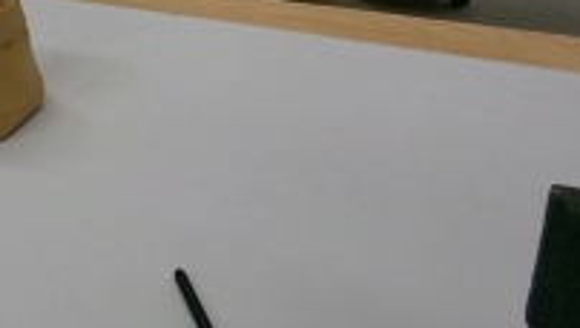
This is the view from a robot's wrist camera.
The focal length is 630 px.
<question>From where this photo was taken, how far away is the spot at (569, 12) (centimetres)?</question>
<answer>roughly 190 centimetres</answer>
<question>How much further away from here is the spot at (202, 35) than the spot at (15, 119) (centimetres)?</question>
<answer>roughly 11 centimetres</answer>
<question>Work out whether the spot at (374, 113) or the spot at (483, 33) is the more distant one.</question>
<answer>the spot at (483, 33)</answer>
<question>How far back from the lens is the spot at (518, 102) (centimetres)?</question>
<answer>roughly 40 centimetres</answer>
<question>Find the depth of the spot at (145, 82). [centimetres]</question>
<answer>roughly 42 centimetres</answer>
